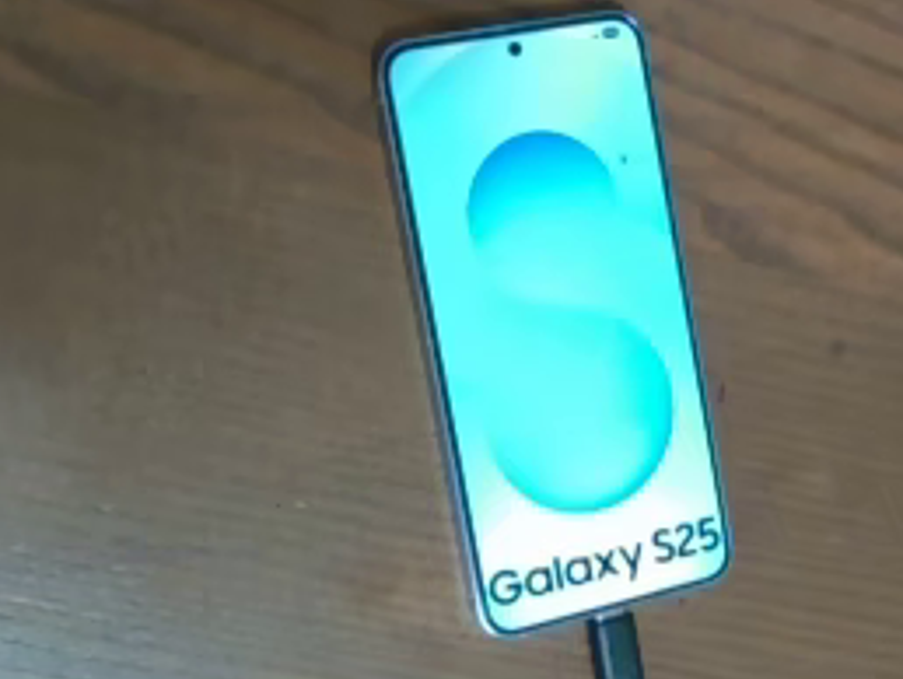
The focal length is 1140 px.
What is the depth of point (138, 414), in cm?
26.1
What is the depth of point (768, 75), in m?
0.300
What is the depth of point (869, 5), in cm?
30.8
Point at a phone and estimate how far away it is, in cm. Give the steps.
Pixel: (519, 103)
Endpoints: (504, 25), (608, 610)
Apparent size = √((608 - 504)² + (610 - 25)²) = 594 px
True size ≈ 14.5 cm
Distance = focal length · true size / apparent size = 1140 · 14.5 / 594 = 27.8 cm
